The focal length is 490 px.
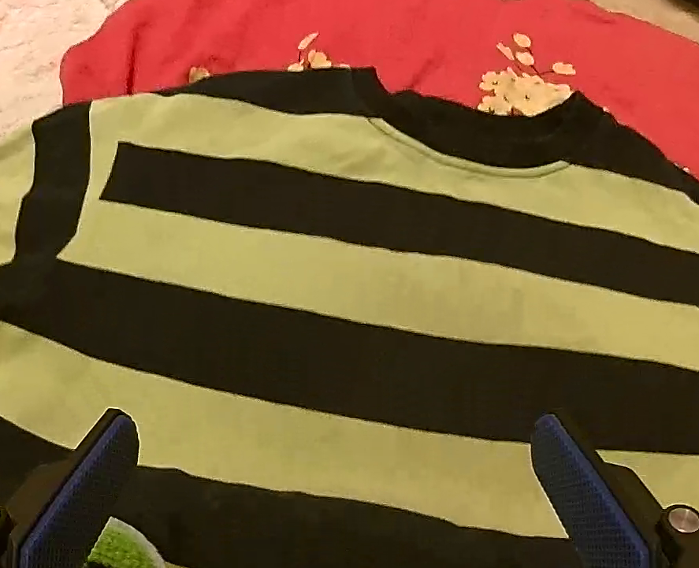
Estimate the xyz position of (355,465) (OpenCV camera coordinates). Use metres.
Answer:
(0.002, 0.066, 0.169)

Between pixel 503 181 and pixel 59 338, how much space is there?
0.235 m

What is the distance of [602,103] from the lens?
1.005ft

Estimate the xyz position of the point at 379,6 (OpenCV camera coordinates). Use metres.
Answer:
(0.027, -0.230, 0.356)

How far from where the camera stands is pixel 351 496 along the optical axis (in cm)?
16.1

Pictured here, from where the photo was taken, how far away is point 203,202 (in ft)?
0.765

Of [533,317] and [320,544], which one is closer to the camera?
[320,544]

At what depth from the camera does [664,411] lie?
6.87 inches

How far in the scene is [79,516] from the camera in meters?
0.077

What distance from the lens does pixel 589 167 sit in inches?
10.09

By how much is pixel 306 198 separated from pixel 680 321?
20.0cm

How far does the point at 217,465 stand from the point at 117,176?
0.165 metres

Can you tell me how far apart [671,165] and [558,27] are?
18.4cm

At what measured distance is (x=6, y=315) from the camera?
179 mm

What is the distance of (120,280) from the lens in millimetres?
205

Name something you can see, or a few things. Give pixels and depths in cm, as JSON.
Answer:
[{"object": "small green-and-black striped sweater", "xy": [373, 326], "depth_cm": 20.3}, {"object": "red floral blanket", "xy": [412, 19], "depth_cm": 34.8}]

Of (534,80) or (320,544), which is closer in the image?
(320,544)

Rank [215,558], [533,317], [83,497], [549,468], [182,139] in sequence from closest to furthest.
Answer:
[83,497], [549,468], [215,558], [533,317], [182,139]
